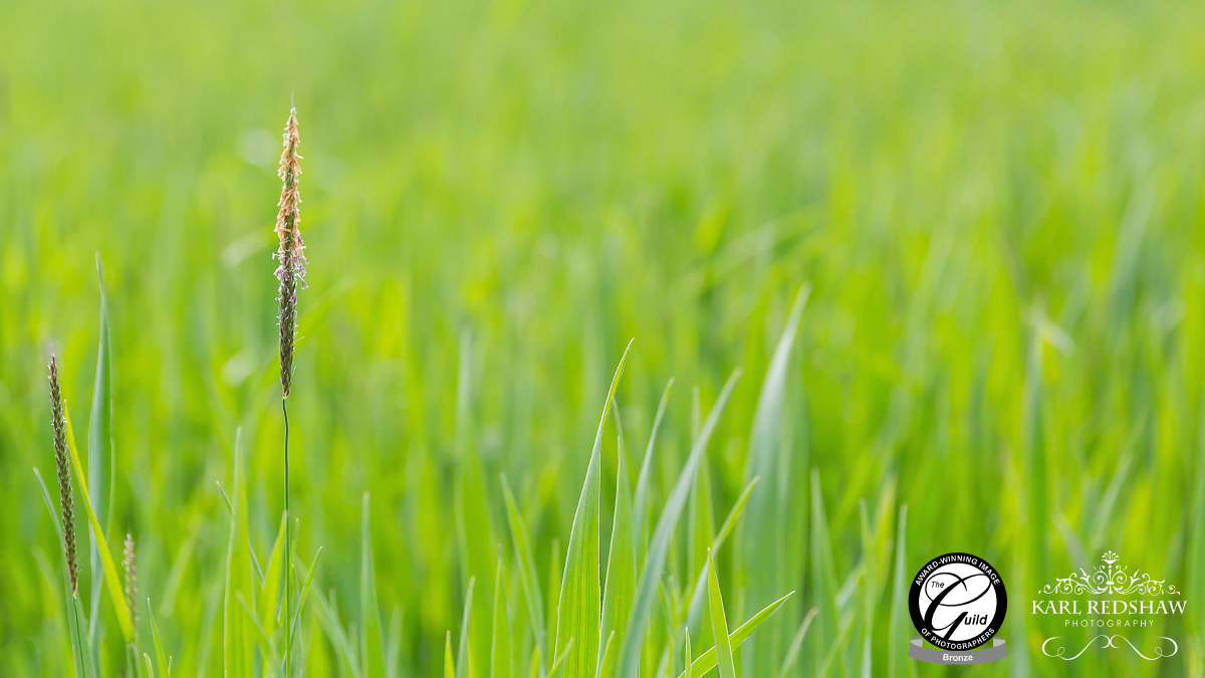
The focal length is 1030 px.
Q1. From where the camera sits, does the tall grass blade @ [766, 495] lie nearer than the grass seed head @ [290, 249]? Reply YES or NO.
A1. NO

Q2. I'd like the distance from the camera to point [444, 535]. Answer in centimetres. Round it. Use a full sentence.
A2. The z-distance from the camera to point [444, 535] is 44 cm.

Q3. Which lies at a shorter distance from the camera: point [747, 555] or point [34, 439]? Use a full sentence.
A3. Between point [747, 555] and point [34, 439], the lens is nearest to point [747, 555].

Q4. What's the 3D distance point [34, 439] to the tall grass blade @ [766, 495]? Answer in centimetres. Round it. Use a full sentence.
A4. The estimated distance from the tall grass blade @ [766, 495] to point [34, 439] is 33 cm.

